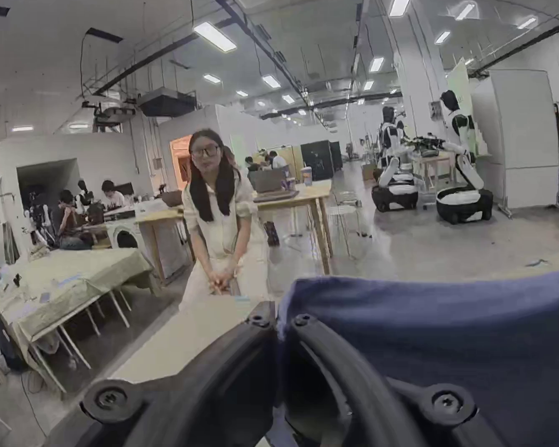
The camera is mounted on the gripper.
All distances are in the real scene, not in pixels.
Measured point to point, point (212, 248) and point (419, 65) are 5.91 m apart.
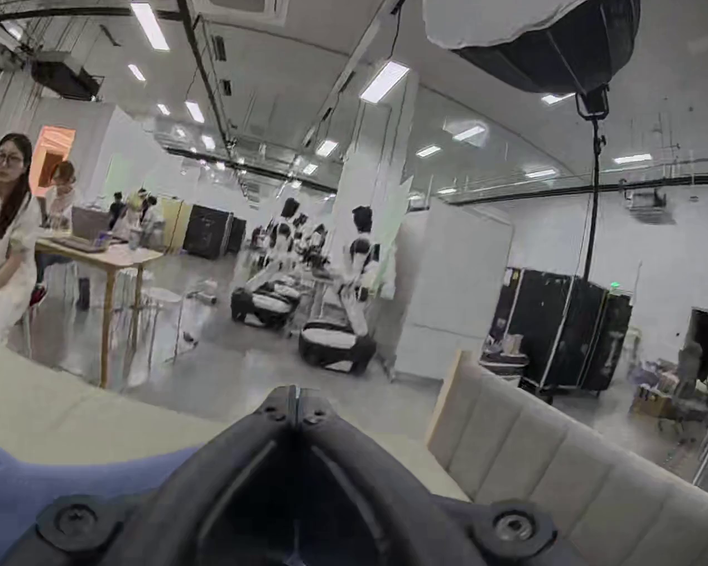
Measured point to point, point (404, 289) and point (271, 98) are 6.31 m apart.
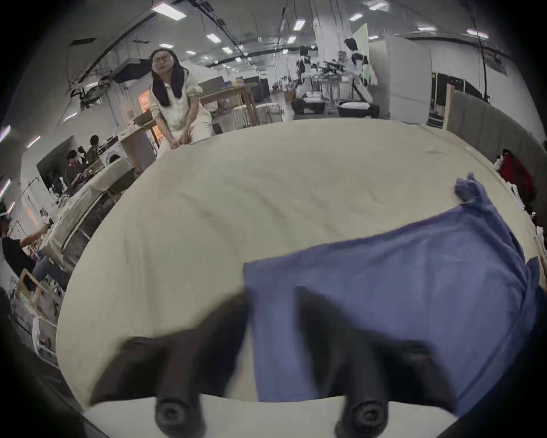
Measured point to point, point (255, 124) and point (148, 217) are 1.45 m apart.
